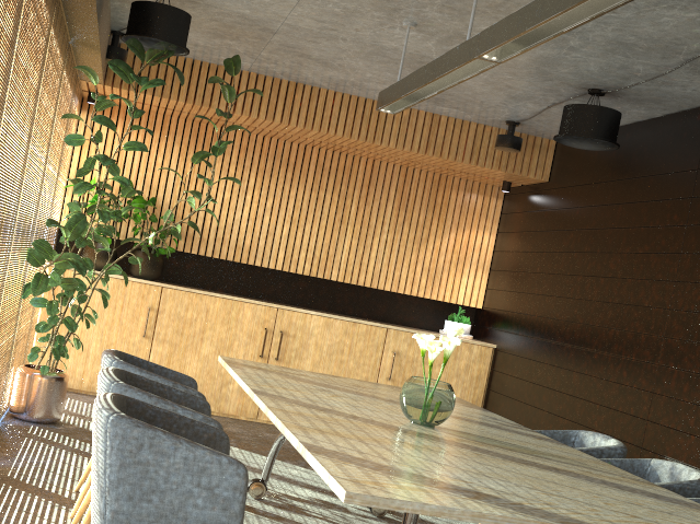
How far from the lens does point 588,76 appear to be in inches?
299

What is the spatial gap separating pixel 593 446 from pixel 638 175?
303 centimetres

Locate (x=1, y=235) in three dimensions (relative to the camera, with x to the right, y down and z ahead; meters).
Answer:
(-2.00, -0.15, 5.46)

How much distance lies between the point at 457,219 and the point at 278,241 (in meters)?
2.10

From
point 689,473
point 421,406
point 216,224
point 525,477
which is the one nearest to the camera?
point 525,477

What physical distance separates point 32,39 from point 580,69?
4.08 metres

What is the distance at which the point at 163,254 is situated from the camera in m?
10.2

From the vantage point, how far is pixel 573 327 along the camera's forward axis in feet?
30.1

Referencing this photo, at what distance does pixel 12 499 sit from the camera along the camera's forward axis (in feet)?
17.9

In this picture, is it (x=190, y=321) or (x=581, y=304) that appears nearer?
(x=581, y=304)

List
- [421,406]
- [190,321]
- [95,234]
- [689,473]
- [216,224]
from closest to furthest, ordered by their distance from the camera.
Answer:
[421,406], [689,473], [95,234], [190,321], [216,224]

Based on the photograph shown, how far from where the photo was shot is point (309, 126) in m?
9.74

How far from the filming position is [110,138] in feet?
34.1

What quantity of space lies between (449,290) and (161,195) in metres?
3.46

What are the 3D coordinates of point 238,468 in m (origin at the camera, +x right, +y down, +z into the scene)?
(-0.43, 0.80, 3.69)

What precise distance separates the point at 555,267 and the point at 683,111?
2.18m

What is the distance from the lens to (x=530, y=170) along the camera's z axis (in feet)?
33.8

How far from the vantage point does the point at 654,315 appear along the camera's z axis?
311 inches

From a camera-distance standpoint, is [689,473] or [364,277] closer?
[689,473]

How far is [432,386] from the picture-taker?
16.6 feet

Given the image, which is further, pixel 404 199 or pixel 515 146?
pixel 404 199

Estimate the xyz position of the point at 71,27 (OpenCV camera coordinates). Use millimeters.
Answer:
(-2032, -1713, 7042)

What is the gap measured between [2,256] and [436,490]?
342 cm
